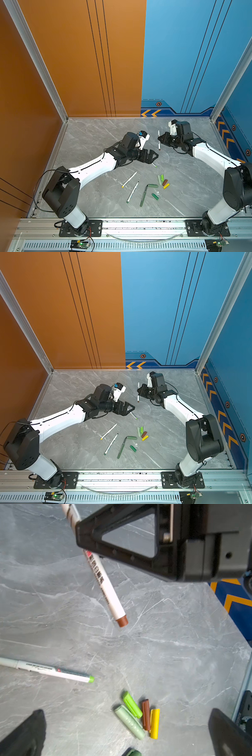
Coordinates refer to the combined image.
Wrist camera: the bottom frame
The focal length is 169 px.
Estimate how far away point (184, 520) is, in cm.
10.0
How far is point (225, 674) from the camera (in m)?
0.426
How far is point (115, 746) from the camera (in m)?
0.243
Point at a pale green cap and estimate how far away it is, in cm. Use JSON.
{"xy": [129, 722], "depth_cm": 25.5}
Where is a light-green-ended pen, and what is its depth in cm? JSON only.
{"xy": [42, 669], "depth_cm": 21.8}
